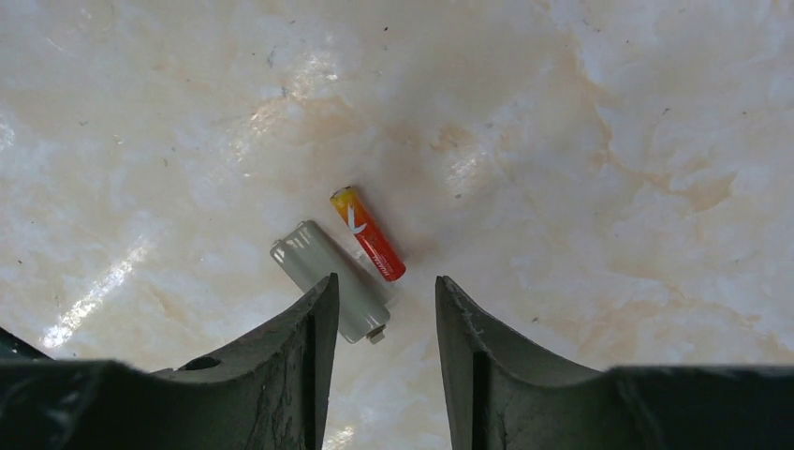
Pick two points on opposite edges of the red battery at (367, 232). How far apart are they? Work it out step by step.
Physical size ≈ 4.5 cm
Endpoints: (339, 190), (398, 279)
Size in the image = √((398 - 339)² + (279 - 190)²) = 107 px
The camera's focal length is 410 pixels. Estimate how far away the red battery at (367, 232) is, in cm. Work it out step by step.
Depth = focal length · physical size / size in the image = 410 · 4.5 / 107 = 17.2 cm
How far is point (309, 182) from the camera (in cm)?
16.1
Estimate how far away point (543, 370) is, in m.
0.068
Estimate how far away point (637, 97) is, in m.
0.152
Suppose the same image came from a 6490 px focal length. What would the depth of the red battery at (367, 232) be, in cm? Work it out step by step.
Depth = focal length · physical size / size in the image = 6490 · 4.5 / 107 = 272.9 cm
